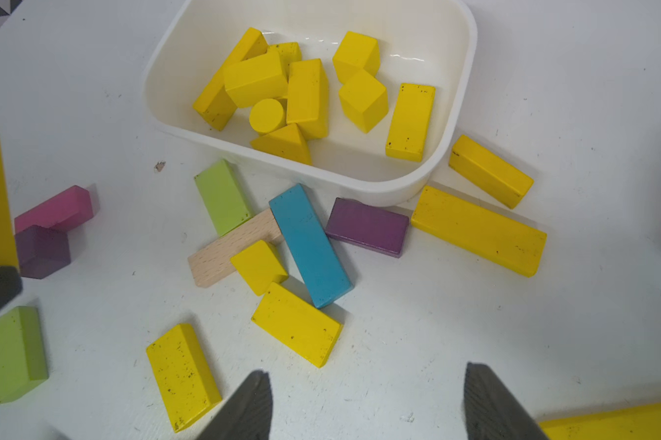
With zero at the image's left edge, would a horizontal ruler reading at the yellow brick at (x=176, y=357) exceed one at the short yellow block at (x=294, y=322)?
no
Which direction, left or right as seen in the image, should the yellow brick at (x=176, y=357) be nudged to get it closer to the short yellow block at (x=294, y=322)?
right
